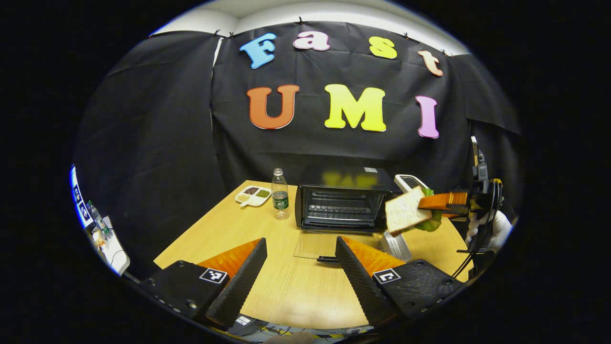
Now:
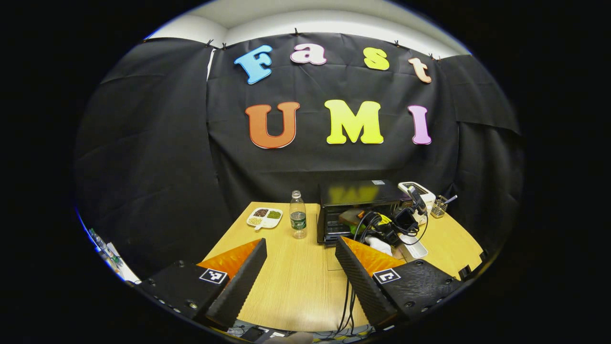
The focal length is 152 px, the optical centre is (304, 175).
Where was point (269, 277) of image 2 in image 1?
hidden
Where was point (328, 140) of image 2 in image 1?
[326, 124]
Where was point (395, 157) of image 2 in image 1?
[398, 148]
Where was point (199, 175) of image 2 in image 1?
[199, 153]
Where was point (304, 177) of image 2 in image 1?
[300, 159]
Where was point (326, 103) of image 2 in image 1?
[327, 87]
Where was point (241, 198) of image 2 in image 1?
[238, 176]
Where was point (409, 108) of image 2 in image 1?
[417, 98]
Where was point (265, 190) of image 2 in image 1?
[260, 170]
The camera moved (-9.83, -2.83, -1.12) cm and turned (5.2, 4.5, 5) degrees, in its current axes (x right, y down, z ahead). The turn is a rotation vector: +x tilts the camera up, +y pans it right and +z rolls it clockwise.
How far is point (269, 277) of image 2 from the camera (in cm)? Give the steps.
Same point in image 1: hidden, so can't triangulate
Depth by eye ~ 34.5 cm
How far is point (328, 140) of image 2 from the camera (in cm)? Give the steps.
Same point in image 1: (326, 124)
Lens distortion: too large to triangulate
Depth by eye ~ 80.8 cm
